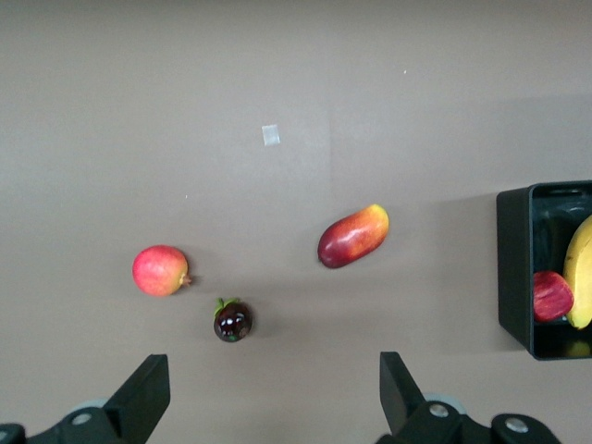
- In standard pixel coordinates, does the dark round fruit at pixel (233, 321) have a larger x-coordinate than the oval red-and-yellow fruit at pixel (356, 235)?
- no
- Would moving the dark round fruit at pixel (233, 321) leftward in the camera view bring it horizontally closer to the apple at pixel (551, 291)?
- no
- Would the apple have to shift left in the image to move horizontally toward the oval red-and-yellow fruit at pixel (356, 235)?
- yes
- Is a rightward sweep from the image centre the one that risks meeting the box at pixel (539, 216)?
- yes
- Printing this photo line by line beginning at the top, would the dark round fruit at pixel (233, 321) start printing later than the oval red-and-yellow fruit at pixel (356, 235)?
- yes
